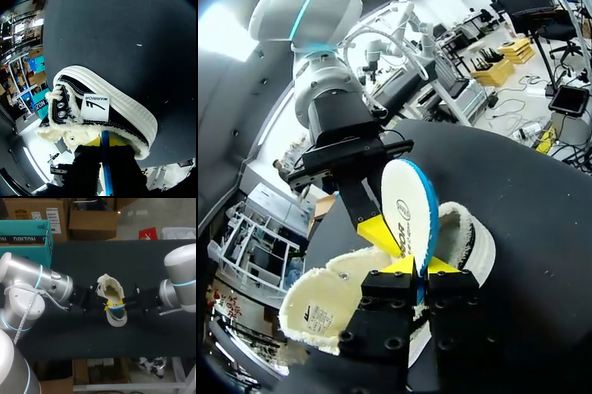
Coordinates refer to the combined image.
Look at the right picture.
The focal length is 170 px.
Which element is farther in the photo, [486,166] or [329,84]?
[486,166]

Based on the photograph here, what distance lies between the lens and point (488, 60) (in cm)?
141.7

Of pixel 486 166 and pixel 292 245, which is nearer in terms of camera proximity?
pixel 486 166

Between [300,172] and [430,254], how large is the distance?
12.3cm

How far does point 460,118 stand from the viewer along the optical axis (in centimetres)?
135.2

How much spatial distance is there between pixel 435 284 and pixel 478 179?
0.16 metres

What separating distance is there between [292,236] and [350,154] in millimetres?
3916

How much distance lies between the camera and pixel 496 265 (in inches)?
5.02

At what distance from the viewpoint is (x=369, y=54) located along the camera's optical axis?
3.096ft

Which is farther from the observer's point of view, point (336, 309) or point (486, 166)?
point (486, 166)

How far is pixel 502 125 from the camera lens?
117.0cm

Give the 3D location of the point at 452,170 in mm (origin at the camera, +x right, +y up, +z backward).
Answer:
(82, 38, -235)

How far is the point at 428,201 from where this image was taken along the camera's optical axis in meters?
0.08

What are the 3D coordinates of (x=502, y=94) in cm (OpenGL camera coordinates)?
(109.8, 109.5, -133.4)

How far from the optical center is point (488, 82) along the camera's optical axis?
1.51 metres

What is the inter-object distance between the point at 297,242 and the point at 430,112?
3.48m

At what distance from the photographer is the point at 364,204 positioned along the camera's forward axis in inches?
5.35
